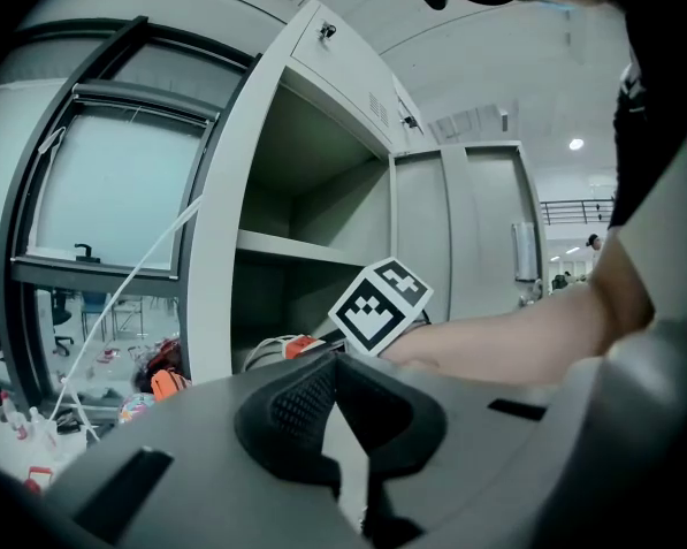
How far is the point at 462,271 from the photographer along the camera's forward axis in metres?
0.242

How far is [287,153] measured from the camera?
32.3 cm

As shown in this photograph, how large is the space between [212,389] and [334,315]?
0.426 feet

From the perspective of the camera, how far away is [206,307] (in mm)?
99

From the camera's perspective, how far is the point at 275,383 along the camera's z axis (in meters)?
0.066

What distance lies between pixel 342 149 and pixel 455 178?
0.224 m

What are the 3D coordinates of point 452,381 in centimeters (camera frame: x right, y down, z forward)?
(4.9, 4.8, 6.5)

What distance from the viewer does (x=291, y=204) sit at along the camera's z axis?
58.6 cm

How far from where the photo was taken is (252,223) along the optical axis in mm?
492

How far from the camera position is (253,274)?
1.662 feet

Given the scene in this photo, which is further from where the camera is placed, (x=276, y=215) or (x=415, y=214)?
(x=276, y=215)

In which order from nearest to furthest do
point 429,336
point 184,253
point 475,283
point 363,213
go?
point 429,336 → point 475,283 → point 363,213 → point 184,253

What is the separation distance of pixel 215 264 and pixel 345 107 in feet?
0.931

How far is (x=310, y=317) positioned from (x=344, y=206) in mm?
311

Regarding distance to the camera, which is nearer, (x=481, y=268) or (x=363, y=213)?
(x=481, y=268)

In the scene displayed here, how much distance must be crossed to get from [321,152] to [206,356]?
39.4 cm

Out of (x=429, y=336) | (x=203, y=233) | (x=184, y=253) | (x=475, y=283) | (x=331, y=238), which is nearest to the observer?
(x=203, y=233)

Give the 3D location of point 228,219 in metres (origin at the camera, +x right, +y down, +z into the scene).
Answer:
(-0.083, -0.040, 0.108)

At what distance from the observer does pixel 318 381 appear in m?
0.086

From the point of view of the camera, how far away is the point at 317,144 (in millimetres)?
291

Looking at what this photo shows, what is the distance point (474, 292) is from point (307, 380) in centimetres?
26.8

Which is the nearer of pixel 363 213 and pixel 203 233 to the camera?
pixel 203 233

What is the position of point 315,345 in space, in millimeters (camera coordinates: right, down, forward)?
(-43, 115, 266)
